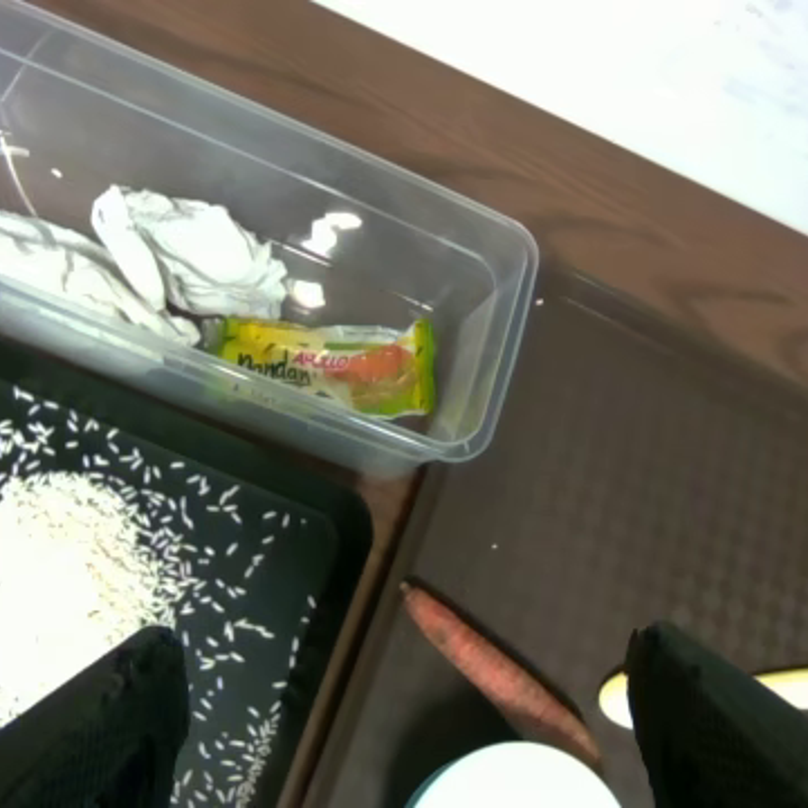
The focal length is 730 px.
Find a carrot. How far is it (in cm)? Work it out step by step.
Location: (539, 717)
Opposite edges: (400, 592), (597, 768)
Size in pixels = sqrt((597 - 400)^2 + (768 - 592)^2) = 264 px
Physical size ≈ 13.4 cm
Depth = focal length * physical size / size in pixels = 730 * 13.4 / 264 = 37.1 cm
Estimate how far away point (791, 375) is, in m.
0.517
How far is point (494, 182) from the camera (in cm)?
50.0
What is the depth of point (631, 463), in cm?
45.8
